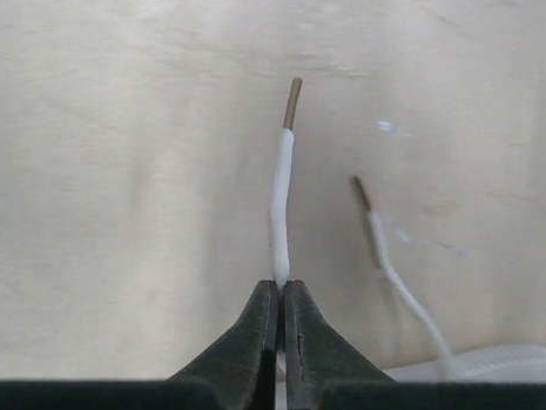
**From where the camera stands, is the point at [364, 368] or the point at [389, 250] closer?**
The point at [364, 368]

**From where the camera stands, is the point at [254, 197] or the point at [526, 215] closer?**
The point at [254, 197]

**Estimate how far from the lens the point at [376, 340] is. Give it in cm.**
25.0 centimeters

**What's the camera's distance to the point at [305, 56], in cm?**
22.5 centimeters

